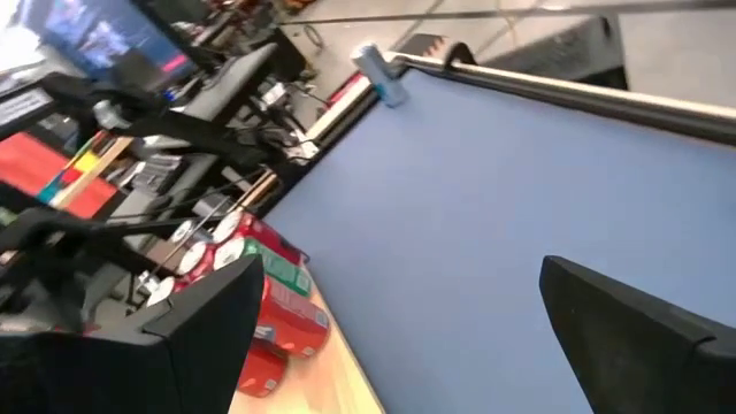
[INFO] the surface at <460, 352> to the surface at <381, 114> dist (centimeters): 56
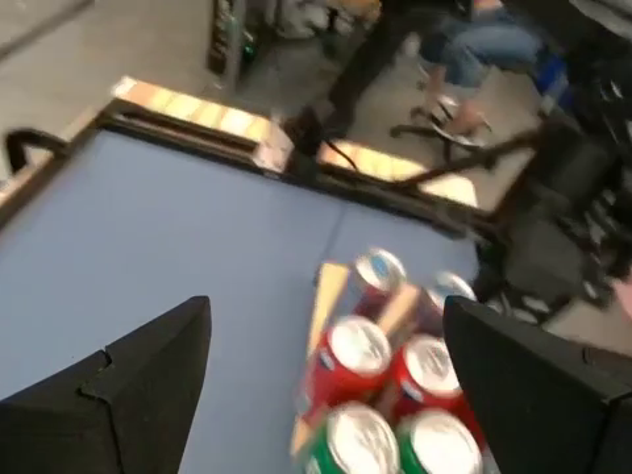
[INFO] the surface at <119, 369> to the surface at <304, 300> dist (centimeters): 55
